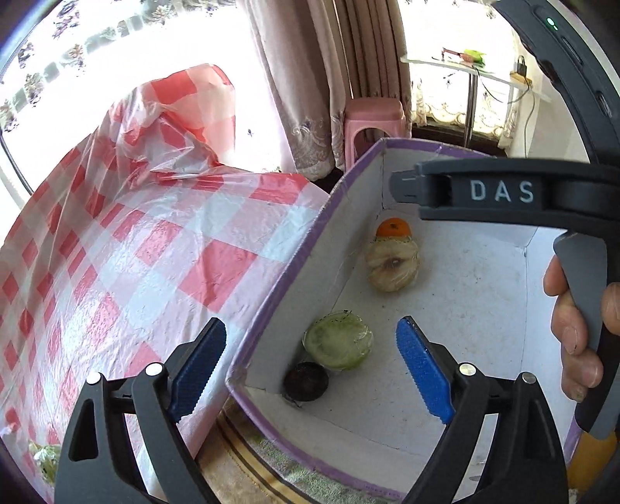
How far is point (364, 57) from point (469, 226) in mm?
1285

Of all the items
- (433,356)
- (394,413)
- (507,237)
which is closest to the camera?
(433,356)

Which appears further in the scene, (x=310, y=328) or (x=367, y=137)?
(x=367, y=137)

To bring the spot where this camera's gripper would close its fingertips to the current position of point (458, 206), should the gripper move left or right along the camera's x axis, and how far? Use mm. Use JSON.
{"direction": "right", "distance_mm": 50}

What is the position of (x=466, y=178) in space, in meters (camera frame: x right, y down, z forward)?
(0.052, -0.027, 0.065)

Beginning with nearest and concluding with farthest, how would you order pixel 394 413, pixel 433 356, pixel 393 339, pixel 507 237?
pixel 433 356 < pixel 394 413 < pixel 393 339 < pixel 507 237

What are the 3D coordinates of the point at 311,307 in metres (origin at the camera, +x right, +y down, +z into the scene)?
(0.000, 0.046, 0.218)

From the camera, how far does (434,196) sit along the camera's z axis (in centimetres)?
7.1

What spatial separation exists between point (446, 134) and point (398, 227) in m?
1.565

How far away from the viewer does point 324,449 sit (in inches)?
4.64

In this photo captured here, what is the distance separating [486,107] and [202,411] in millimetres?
1934

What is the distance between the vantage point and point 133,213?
0.953 feet

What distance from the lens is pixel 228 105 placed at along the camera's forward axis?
0.970 ft

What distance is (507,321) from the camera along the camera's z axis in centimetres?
20.2

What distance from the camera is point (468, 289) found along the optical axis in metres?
0.240

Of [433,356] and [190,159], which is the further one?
[190,159]

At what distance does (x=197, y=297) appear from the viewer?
17.2 cm

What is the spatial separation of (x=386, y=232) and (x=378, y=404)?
190 millimetres

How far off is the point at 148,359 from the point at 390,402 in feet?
0.716

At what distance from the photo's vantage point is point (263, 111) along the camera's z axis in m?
0.906

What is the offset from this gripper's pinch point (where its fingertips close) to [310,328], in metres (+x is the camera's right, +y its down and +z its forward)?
(0.000, 0.033, 0.092)

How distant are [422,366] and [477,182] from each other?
0.071 meters

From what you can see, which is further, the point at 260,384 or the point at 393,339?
the point at 393,339

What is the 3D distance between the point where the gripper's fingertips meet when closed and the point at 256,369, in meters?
0.060

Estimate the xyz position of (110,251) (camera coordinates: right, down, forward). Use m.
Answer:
(-0.283, -0.009, 0.249)

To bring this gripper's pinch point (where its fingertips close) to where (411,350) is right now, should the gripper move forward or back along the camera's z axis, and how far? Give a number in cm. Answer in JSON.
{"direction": "back", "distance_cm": 3.8}

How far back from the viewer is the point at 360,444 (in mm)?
166
